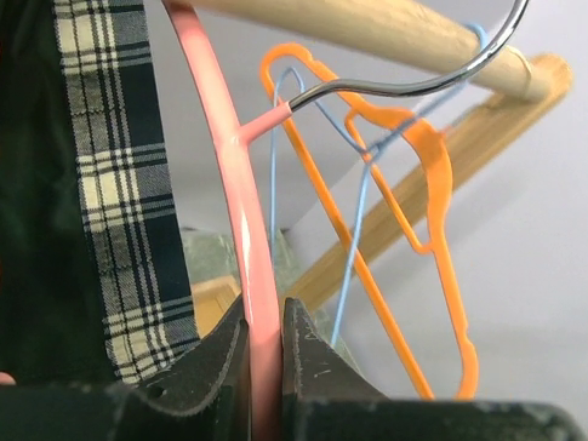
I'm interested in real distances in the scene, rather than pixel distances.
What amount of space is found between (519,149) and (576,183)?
97mm

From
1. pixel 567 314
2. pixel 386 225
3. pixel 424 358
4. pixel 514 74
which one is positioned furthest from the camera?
pixel 424 358

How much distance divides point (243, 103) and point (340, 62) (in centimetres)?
14.7

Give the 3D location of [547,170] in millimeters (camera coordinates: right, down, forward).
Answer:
(382, -75, 716)

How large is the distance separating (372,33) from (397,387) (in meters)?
0.80

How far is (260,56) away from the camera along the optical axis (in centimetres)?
59.1

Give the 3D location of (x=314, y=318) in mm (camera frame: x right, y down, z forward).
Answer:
(40, 190, 914)

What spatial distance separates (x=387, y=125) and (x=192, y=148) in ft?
1.16

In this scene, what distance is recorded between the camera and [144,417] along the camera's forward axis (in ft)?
0.11

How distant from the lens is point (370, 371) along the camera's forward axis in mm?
911

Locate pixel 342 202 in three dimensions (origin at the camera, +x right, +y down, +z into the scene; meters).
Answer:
(0.097, -0.034, 0.957)

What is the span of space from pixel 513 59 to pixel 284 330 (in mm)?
316

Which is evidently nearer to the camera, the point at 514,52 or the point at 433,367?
the point at 514,52

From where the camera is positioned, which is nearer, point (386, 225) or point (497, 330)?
point (386, 225)

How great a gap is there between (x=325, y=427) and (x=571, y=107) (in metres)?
0.80

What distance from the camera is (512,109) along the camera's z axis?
0.46m

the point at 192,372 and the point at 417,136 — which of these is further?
the point at 417,136

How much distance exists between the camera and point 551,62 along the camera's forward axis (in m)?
0.43

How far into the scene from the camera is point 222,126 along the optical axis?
128 mm

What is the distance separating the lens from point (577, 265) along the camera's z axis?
0.69 m

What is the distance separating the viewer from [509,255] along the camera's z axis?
751 mm

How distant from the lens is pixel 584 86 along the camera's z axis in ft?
2.25

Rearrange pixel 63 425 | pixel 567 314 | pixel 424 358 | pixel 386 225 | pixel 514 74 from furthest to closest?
1. pixel 424 358
2. pixel 567 314
3. pixel 386 225
4. pixel 514 74
5. pixel 63 425
